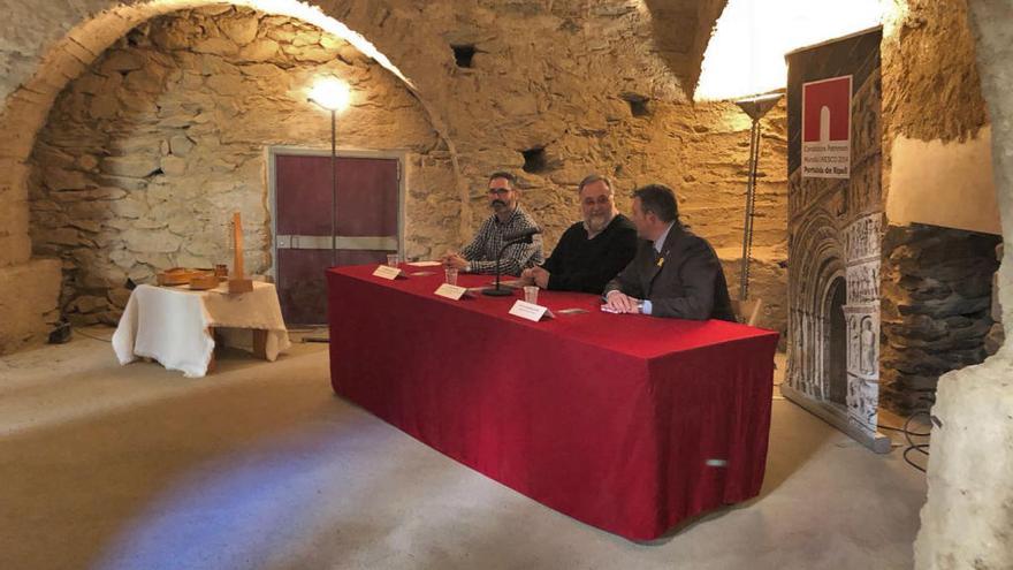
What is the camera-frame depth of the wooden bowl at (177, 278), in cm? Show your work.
Edge pixels: (157, 278), (192, 275)
Actual size across the view ≈ 24.7 cm
Size in the image = √((192 - 157)² + (278 - 275)²) = 35 px
Focal length ≈ 760 px
Distance = focal length × actual size / size in the image = 760 × 24.7 / 35 = 536.3 cm
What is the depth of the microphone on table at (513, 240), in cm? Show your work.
Edge pixels: (525, 230), (494, 296)
Actual size across the view ≈ 36.5 cm
Size in the image = √((525 - 494)² + (296 - 230)²) = 73 px
Distance = focal length × actual size / size in the image = 760 × 36.5 / 73 = 380.0 cm
